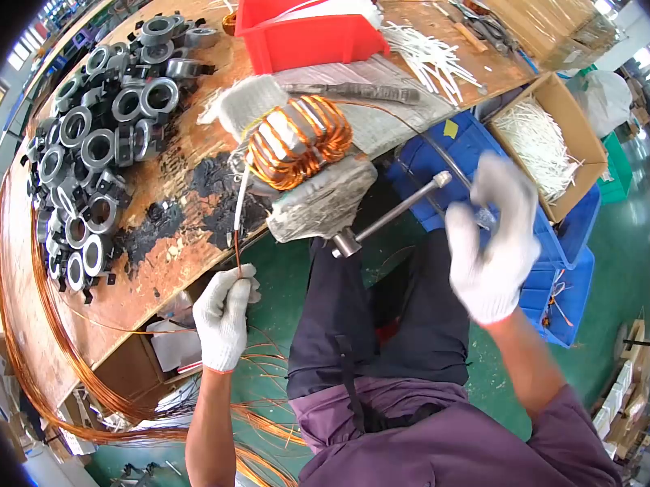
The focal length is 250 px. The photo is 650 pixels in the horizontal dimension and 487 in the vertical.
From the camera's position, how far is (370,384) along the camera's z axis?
0.423 meters

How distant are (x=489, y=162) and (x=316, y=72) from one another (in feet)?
1.132

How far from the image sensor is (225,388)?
0.291 metres

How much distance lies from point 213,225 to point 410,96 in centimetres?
35.9

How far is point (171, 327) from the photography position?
77.4 cm

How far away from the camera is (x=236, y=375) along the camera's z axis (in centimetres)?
102.1

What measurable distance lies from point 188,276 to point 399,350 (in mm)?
414

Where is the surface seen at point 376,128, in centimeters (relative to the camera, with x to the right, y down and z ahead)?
(7.6, -17.7, 34.8)

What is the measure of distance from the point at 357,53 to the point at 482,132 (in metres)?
0.337

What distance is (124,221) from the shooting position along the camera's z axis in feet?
1.076

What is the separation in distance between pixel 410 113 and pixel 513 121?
0.447m

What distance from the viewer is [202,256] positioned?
328 millimetres

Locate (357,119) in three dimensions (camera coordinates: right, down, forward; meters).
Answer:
(0.047, -0.191, 0.351)

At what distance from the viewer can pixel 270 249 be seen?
1.226m

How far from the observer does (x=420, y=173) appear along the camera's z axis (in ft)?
2.738

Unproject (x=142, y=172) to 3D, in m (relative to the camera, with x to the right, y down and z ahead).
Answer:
(-0.323, -0.125, 0.341)

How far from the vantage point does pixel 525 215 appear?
0.148m

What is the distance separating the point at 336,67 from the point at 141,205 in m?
0.408
